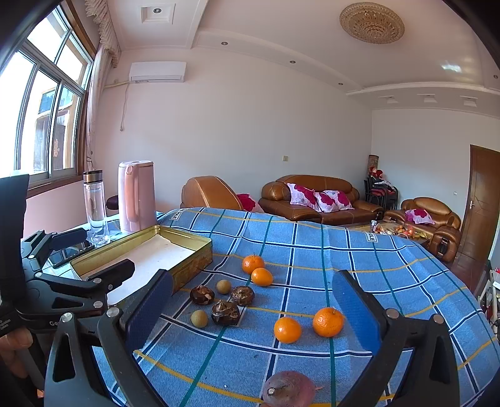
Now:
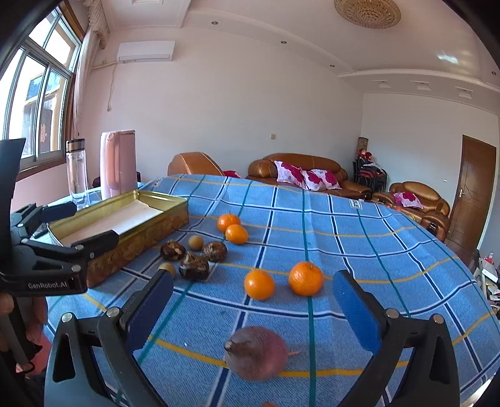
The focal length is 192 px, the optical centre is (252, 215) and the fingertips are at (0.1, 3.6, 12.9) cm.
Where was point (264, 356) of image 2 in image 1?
[298, 396]
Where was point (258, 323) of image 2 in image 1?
[287, 364]
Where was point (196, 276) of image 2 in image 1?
[228, 323]
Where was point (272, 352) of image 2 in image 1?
[304, 393]
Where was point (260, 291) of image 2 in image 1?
[288, 336]
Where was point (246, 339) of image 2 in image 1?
[283, 384]
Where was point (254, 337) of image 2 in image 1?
[289, 382]
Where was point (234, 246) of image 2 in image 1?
[259, 289]
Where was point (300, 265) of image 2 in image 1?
[323, 311]
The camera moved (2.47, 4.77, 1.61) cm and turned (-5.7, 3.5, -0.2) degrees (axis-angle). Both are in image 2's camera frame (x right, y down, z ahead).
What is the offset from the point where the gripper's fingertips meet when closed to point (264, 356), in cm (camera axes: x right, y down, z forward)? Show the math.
In image 1: (298, 396)
Lens distortion: too large to triangulate
Depth by eye ≈ 11.1 cm
Right of the camera ≈ 0.9 cm
Down from the camera ≈ 10.1 cm
From the fingertips = (right, down, depth) - fingertips = (0.9, 10.1, 11.1) - (0.1, 3.6, 12.9) = (0.8, 6.5, -1.8) cm
Between the fingers? no
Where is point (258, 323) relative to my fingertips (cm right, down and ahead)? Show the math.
In image 1: (287, 364)
Lens distortion: too large to triangulate
Depth by eye ≈ 18.7 cm
Right of the camera ≈ 0.7 cm
Down from the camera ≈ 11.8 cm
From the fingertips = (right, down, depth) - fingertips = (0.7, 11.8, 18.7) - (0.1, 3.6, 12.9) = (0.6, 8.2, 5.8) cm
Between the fingers? no
